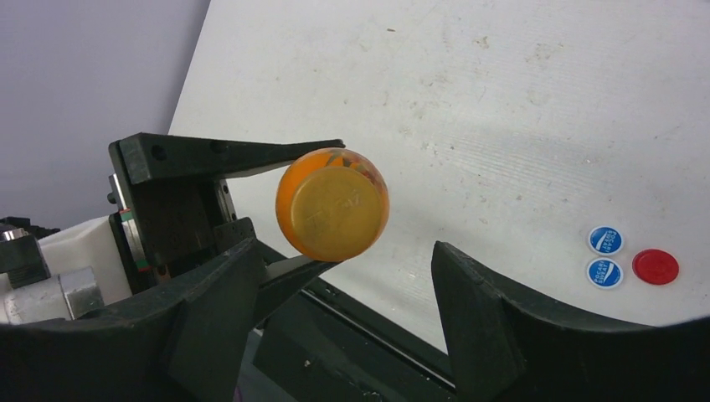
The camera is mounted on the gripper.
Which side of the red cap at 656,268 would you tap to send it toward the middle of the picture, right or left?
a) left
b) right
b

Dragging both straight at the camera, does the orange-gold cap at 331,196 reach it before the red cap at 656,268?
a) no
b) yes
b

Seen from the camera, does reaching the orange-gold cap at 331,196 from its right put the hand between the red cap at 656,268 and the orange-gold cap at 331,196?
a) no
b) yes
b

